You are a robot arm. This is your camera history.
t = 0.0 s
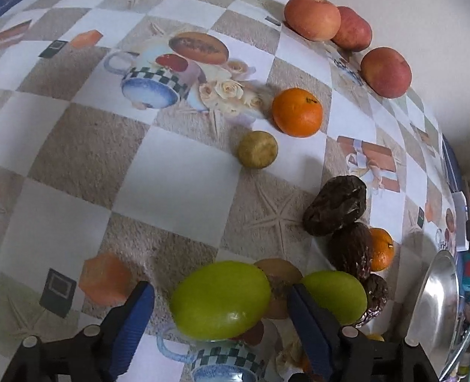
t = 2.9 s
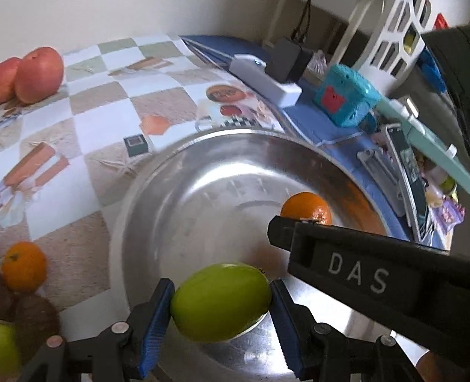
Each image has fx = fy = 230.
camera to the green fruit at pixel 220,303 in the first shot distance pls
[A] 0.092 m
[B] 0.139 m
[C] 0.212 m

A

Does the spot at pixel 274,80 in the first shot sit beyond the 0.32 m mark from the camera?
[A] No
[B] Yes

A

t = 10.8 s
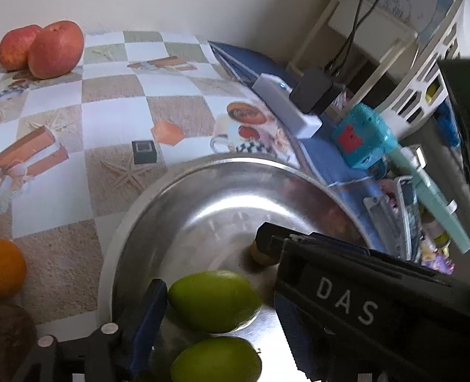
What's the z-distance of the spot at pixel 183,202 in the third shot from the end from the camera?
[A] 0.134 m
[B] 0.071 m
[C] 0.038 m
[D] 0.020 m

A

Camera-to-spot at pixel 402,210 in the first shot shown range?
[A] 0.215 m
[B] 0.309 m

A

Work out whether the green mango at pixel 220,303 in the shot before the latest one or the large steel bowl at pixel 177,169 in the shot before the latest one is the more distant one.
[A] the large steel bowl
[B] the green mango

A

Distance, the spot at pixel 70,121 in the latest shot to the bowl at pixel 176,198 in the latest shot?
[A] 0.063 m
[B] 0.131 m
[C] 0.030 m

B

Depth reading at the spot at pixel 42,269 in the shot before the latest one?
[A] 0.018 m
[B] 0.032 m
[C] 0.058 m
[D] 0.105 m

D

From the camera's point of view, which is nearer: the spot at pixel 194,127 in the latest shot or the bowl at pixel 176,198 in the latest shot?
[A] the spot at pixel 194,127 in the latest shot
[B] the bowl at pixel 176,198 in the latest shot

B

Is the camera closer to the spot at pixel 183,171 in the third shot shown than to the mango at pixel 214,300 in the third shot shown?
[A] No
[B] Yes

A

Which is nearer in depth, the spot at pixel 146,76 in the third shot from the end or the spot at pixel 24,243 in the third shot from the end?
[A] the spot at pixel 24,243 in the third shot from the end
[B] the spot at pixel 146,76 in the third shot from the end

A

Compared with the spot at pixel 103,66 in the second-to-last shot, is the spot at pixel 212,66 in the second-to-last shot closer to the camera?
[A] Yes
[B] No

B

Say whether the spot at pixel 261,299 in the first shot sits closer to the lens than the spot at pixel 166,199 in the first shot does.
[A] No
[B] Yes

B

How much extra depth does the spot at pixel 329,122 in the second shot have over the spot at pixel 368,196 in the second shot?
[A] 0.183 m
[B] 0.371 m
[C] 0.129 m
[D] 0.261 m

C

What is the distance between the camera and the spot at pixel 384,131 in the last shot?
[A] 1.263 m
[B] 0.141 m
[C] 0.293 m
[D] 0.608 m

C

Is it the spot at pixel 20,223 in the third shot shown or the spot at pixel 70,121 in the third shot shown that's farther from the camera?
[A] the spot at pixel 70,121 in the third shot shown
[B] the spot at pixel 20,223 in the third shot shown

A

